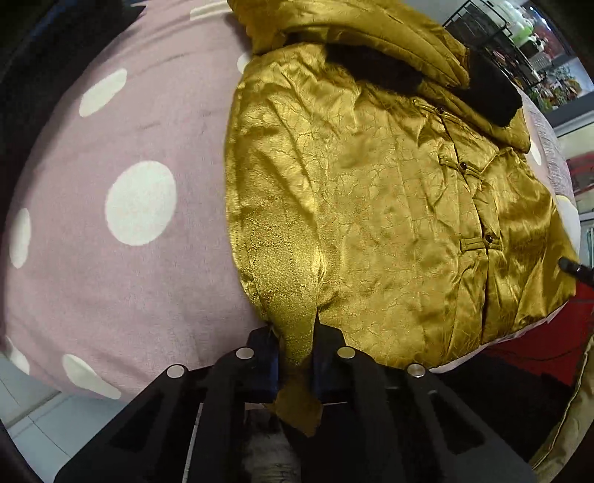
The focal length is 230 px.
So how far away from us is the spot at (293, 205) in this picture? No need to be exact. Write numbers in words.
Ten centimetres
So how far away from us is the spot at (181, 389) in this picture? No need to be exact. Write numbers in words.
Six centimetres
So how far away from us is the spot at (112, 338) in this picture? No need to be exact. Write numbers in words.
Ten centimetres
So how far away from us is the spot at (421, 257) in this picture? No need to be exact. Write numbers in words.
Fourteen centimetres
